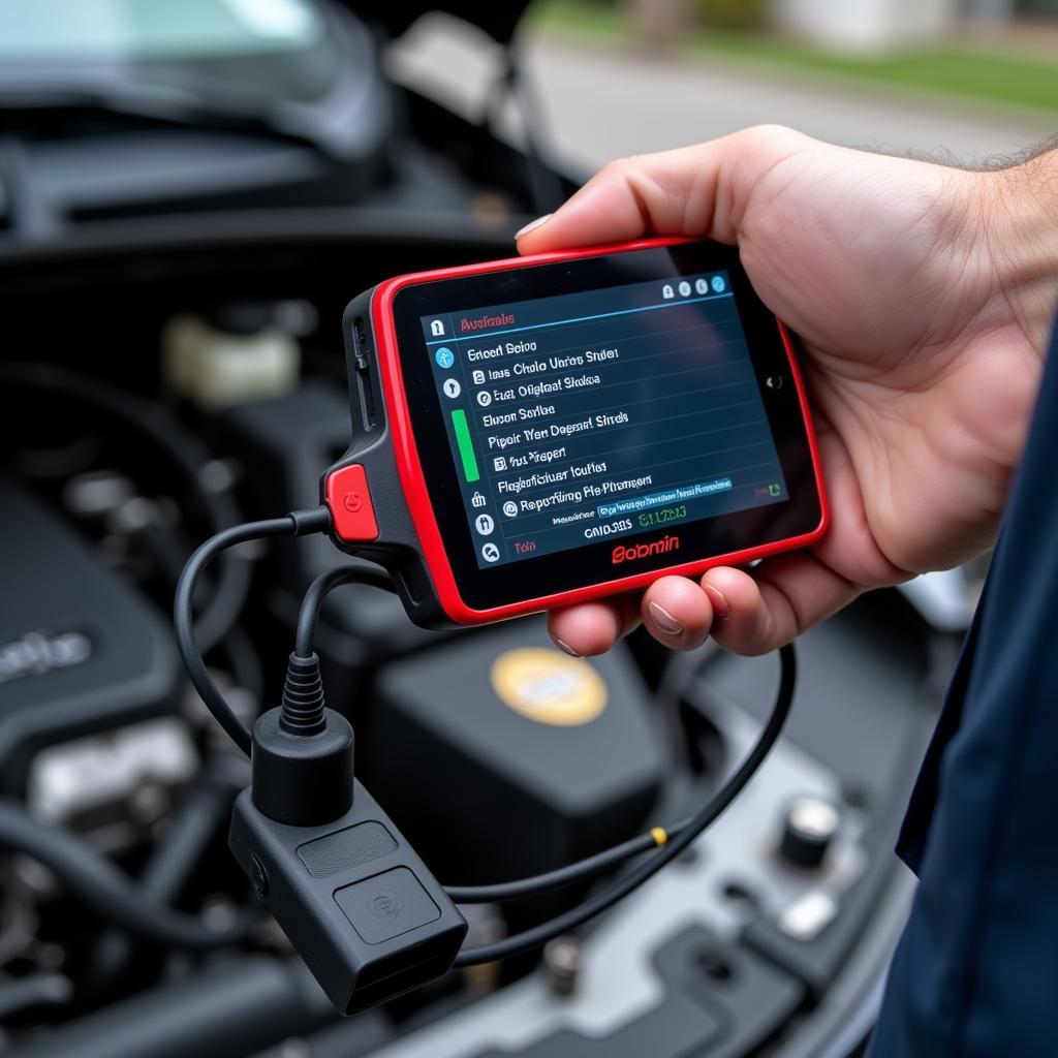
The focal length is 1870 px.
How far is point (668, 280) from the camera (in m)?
0.535
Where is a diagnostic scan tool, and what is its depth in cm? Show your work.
Pixel: (568, 430)
Opposite edges: (327, 472), (801, 400)
Apparent size = sqrt((801 - 327)^2 + (472 - 400)^2) = 479 px
Actual size: about 13.2 cm
Depth = focal length * actual size / apparent size = 1870 * 13.2 / 479 = 51.5 cm
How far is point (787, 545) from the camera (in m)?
0.549
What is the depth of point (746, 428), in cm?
54.5
